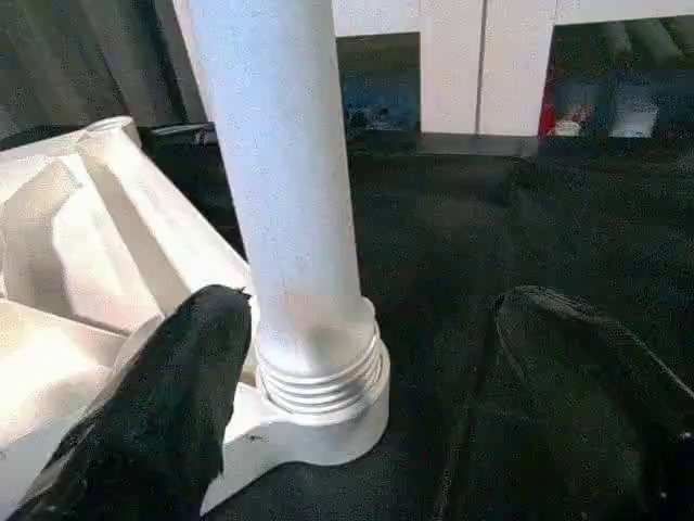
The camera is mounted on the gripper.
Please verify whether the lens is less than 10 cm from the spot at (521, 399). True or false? false
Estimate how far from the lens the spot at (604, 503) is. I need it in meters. 0.068 m
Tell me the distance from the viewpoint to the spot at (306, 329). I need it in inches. 6.1 in
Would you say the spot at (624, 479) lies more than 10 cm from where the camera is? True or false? false
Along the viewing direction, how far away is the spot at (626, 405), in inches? 2.5 in
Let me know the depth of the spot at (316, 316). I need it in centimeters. 15.4 cm
